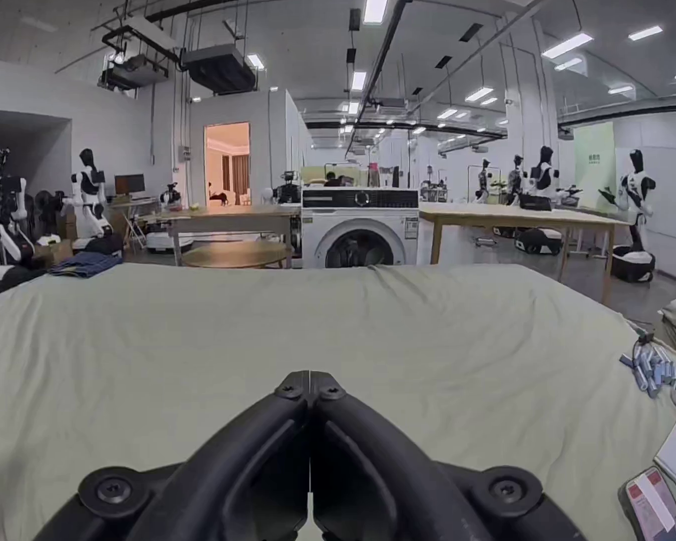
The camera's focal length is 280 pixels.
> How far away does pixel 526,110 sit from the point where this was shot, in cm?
Estimated at 484.3cm.
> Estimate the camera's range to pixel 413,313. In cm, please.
Depth: 63.5cm.
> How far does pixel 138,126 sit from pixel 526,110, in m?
8.672m or so.
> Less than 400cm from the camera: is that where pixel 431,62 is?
No.
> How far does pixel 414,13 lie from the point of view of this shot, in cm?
Close to 478.4cm.
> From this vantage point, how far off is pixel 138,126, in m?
Somewhere near 4.570m.
